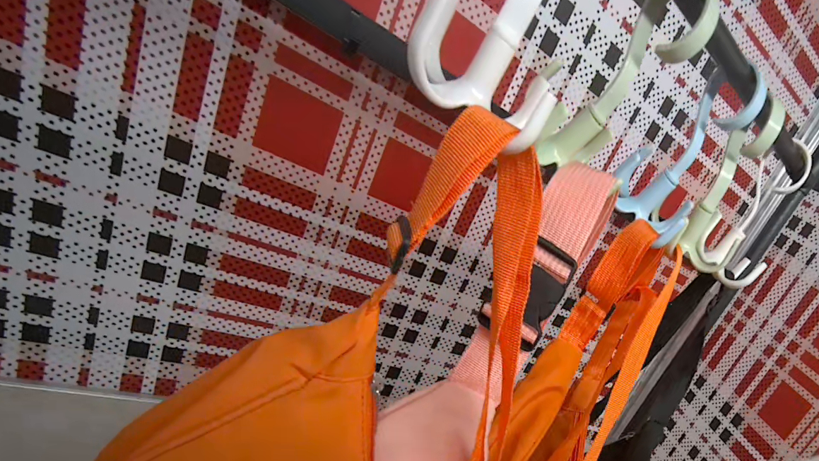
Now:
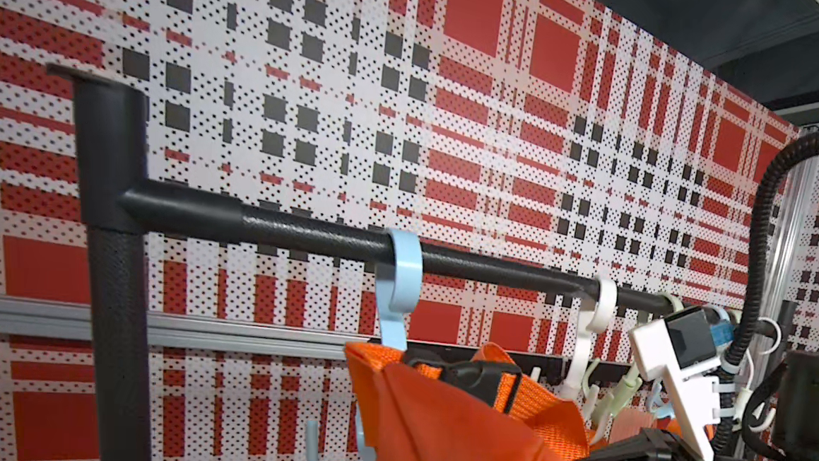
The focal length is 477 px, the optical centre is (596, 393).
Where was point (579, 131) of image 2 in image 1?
out of view
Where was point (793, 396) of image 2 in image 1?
moved
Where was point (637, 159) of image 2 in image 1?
out of view
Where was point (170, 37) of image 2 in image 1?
out of view
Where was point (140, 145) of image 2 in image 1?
out of view
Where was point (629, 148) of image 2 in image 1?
out of view
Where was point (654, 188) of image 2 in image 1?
out of view
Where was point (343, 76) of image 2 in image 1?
out of view
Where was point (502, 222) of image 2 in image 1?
out of view
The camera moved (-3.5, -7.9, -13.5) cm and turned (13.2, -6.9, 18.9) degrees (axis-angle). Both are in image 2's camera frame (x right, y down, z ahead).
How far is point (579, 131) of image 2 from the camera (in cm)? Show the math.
Same point in image 1: out of view, so can't triangulate
Depth by eye ≈ 69.8 cm
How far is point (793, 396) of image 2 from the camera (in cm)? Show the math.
Same point in image 1: it moved, so can't triangulate
Depth by eye ≈ 29.6 cm
